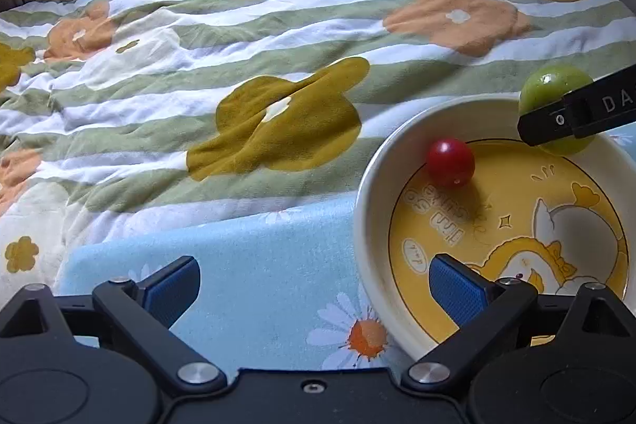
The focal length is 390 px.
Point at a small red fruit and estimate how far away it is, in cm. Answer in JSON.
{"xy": [450, 161], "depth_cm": 23.0}
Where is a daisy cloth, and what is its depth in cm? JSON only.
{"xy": [263, 270], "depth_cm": 23.6}
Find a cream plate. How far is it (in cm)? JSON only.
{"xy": [373, 186], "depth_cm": 22.2}
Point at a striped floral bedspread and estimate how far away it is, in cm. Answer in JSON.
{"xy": [268, 39], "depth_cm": 72.3}
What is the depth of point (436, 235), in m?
0.224
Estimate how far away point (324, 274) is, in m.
0.228
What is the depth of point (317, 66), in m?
0.653
